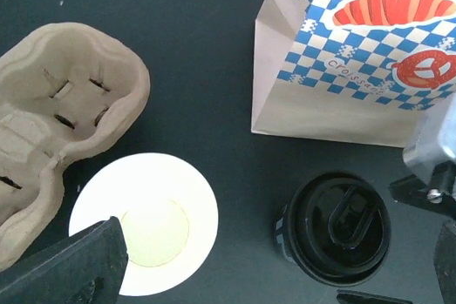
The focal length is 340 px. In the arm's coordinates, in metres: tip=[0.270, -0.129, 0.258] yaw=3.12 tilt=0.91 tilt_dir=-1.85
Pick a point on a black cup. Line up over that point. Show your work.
Black cup: at (333, 229)
Spot straight below the gripper: (200, 264)
Error right in the image: about 0.085 m
Error up in the image: about 0.023 m
Image right, in the arm's axes = (cos(yaw), sin(yaw)) = (cos(3.12), sin(3.12)) = (-1.000, 0.022)
Image up, in the arm's axes = (-sin(yaw), cos(yaw)) = (-0.022, -1.000)
Move = error right * image right + error up * image up = 0.085 * (-1.000, 0.022) + 0.023 * (-0.022, -1.000) = (-0.086, -0.021) m
New position = tip + move = (0.270, -0.129) + (-0.086, -0.021) = (0.184, -0.150) m
Length of the move = sqrt((-0.086)^2 + (-0.021)^2) = 0.089 m
Already lined up (within 0.02 m)? 0.089 >= 0.02, so no
